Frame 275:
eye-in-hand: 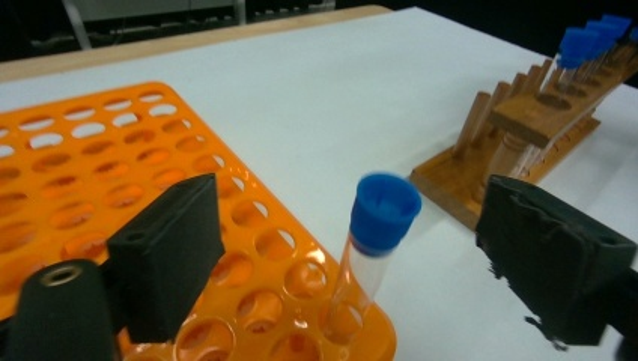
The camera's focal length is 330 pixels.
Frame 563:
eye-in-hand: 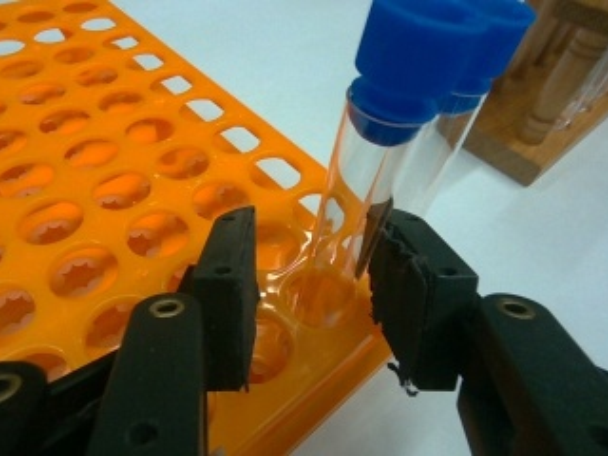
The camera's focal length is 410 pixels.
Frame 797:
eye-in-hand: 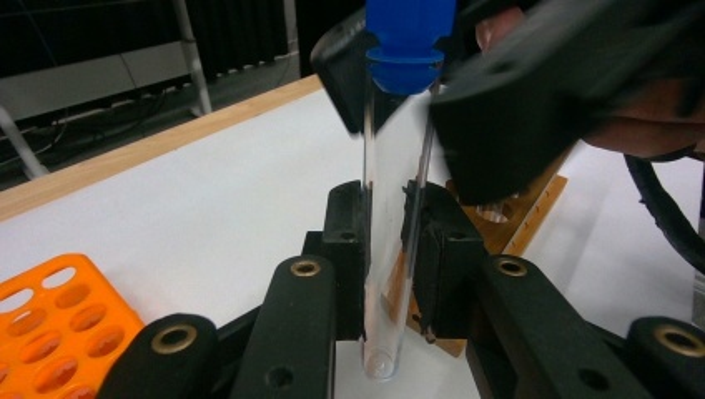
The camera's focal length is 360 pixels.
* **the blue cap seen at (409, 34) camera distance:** 5.8 cm.
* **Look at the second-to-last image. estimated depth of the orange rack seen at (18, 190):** 12.6 cm.
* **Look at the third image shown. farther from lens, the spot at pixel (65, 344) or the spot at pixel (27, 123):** The spot at pixel (27, 123).
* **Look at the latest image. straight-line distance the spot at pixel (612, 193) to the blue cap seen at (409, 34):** 41.4 cm.
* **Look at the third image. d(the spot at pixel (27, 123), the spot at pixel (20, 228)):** 190.7 cm.
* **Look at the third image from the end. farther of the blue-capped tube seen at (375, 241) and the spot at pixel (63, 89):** The spot at pixel (63, 89).
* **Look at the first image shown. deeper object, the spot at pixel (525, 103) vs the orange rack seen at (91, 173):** The spot at pixel (525, 103).
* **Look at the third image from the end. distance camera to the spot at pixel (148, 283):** 6.2 cm.
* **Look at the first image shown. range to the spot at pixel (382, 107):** 34.9 cm.
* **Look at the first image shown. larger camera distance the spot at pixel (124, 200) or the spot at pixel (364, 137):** The spot at pixel (364, 137).
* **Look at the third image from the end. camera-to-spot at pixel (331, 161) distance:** 27.4 cm.
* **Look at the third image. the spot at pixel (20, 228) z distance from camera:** 32.3 cm.
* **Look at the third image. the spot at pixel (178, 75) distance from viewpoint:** 172.9 cm.
